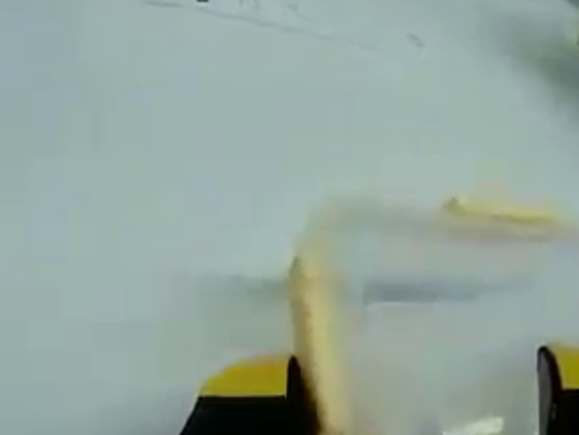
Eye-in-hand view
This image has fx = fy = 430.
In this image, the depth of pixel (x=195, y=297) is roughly 7.0 inches.
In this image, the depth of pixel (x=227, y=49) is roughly 11.1 inches.
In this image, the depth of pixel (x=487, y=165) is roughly 11.4 inches.
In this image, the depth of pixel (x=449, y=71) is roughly 14.2 inches.
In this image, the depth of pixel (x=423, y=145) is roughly 11.1 inches.
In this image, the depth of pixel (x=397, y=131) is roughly 11.1 inches.
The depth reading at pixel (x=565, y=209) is 11.2 inches.
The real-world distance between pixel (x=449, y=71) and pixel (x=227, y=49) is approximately 8.4 inches.
